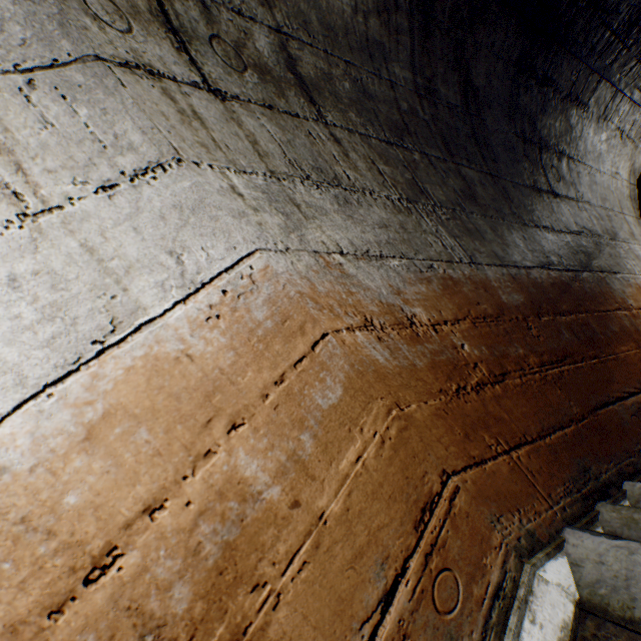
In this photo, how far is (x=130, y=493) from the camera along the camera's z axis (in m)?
0.67

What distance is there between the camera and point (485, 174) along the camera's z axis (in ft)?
5.74

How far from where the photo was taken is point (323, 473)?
882mm

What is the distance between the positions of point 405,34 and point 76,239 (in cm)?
151

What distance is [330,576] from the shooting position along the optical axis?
82cm

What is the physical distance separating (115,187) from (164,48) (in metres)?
0.50

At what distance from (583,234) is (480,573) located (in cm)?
225

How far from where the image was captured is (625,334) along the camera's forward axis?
6.89ft

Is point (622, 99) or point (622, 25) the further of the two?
point (622, 99)

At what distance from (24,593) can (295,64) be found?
63.5 inches

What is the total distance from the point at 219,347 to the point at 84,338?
291 millimetres

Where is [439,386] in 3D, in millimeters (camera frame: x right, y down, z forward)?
(437, 241, 1180)

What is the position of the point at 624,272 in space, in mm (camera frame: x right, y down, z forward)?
(2273, -356, 2396)

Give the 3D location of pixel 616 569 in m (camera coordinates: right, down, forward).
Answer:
(1.00, 0.84, 1.08)

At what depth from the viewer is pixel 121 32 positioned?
2.99 ft

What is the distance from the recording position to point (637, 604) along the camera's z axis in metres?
0.99

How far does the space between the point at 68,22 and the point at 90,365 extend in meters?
0.91

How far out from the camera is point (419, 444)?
1.06 meters

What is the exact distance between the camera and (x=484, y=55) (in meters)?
1.57

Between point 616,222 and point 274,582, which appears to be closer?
point 274,582

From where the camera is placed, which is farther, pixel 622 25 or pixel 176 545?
pixel 622 25

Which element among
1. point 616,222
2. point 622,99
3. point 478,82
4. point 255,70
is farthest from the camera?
point 616,222

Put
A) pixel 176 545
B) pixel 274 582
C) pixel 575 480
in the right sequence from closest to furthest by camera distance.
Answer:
1. pixel 176 545
2. pixel 274 582
3. pixel 575 480
